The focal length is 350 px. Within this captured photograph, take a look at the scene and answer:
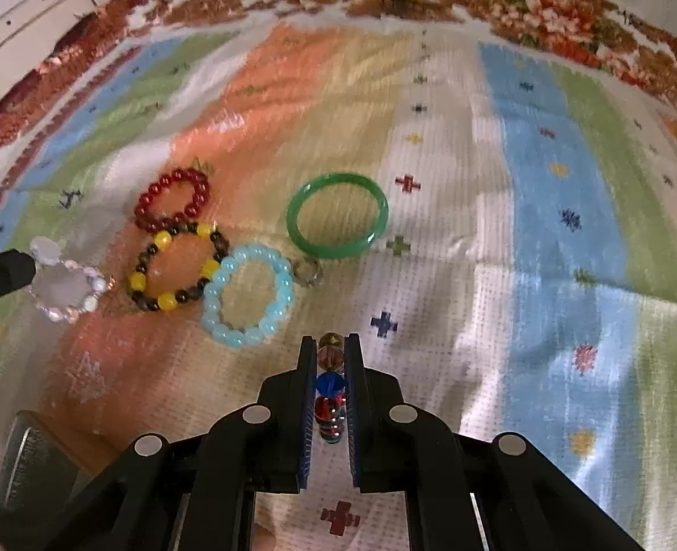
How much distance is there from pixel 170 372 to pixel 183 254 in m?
0.092

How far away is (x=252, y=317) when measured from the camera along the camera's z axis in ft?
0.706

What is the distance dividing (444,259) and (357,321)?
73mm

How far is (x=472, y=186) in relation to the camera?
0.256 m

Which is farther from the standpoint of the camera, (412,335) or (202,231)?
(202,231)

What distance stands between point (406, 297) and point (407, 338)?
27 millimetres

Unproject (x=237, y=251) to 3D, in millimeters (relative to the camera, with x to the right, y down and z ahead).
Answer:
(-71, -17, 240)

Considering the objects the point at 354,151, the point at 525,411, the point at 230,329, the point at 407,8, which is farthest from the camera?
the point at 407,8

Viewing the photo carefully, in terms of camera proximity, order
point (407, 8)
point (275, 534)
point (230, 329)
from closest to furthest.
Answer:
point (275, 534)
point (230, 329)
point (407, 8)

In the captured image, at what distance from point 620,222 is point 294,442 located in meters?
0.325

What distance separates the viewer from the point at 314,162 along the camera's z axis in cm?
28.3

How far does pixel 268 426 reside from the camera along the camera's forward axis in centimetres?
7.1

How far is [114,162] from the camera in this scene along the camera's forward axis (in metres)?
0.305

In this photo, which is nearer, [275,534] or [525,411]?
[275,534]

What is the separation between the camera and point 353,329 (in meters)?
0.208

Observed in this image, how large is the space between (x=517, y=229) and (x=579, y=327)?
86 mm

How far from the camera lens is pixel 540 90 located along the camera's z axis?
348 millimetres

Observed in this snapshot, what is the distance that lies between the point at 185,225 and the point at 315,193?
0.107m

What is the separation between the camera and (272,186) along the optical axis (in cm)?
27.3

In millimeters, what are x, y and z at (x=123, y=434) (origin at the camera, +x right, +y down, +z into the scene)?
(-138, 104, 177)

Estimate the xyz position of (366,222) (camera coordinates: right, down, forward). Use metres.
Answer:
(0.020, -0.038, 0.246)

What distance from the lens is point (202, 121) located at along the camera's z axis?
329mm

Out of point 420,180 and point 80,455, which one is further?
point 420,180
